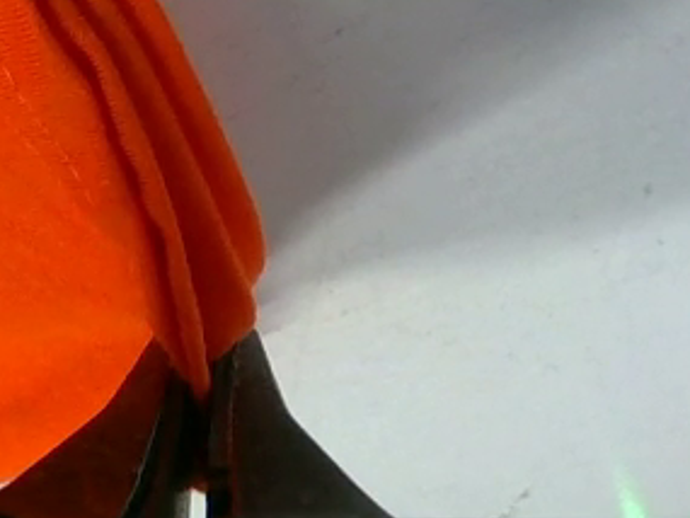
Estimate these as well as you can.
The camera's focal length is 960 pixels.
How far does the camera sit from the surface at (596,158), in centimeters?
That's 15.0 cm.
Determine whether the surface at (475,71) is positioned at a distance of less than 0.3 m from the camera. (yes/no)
yes
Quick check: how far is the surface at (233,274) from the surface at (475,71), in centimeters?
approx 4.5 cm
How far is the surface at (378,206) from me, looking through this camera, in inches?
The depth is 6.0 in.
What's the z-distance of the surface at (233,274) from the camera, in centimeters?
The surface at (233,274) sits about 13.8 cm away.
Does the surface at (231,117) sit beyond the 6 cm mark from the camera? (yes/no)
yes
